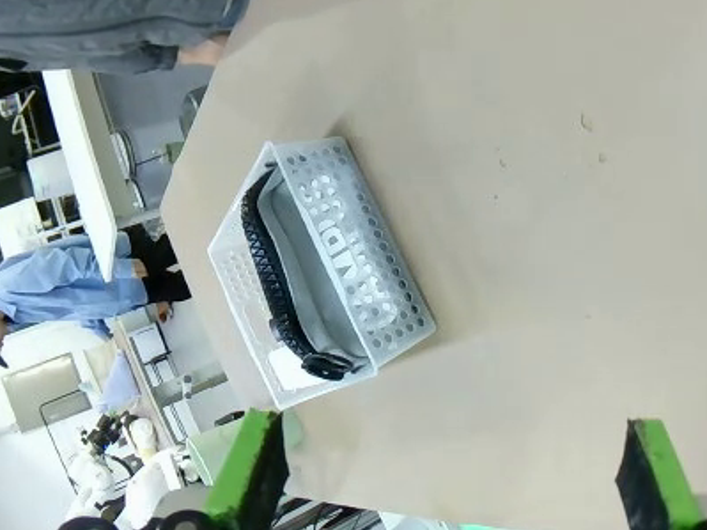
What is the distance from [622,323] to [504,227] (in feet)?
0.327

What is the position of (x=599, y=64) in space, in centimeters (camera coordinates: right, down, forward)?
(12.5, -10.2, 30.2)

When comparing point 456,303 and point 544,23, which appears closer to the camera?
point 544,23

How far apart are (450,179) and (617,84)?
15.3cm

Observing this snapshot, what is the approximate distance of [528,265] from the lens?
397 millimetres

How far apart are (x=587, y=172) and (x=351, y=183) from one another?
0.215 metres

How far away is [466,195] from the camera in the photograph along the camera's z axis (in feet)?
1.391

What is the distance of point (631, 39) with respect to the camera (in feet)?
0.917

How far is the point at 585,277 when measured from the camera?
1.179 feet

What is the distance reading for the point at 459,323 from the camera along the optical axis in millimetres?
482

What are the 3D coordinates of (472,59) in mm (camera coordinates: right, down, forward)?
(70, -124, 371)

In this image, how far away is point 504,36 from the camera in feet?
1.127

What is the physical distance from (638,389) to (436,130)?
213 mm

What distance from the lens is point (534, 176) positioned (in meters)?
0.366

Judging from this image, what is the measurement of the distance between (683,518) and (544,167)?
0.944 ft

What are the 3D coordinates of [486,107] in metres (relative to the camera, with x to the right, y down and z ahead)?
(0.080, -0.096, 0.377)

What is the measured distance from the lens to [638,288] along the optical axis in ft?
1.071

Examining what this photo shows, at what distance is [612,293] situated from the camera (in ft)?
1.131

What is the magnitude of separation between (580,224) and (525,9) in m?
0.124

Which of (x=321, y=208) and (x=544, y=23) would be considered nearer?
(x=544, y=23)

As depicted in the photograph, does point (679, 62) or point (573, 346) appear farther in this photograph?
point (573, 346)
